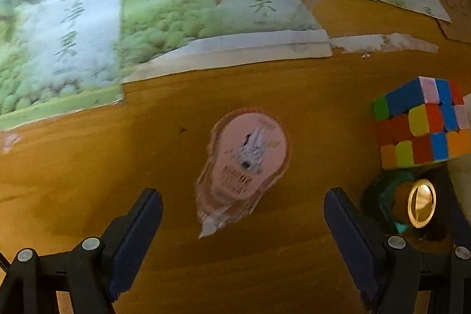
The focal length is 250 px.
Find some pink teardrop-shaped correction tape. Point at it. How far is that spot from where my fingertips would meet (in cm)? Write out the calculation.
Where the fingertips would meet: pixel (240, 190), depth: about 13.1 cm
Pink teardrop-shaped correction tape: pixel (248, 149), depth: about 14.0 cm
Forward = object depth - fingertip depth = 14.0 - 13.1 = 0.9 cm
Right of the fingertips: about 0.4 cm
Down from the fingertips: about -2.1 cm
Total distance = sqrt(forward^2 + right^2 + down^2) = sqrt(0.9^2 + 0.4^2 + (-2.1)^2) = 2.3 cm
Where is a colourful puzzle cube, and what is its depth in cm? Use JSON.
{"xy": [421, 121], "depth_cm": 12.8}
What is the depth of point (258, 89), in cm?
16.8
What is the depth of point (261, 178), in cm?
13.9
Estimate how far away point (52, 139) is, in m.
0.139
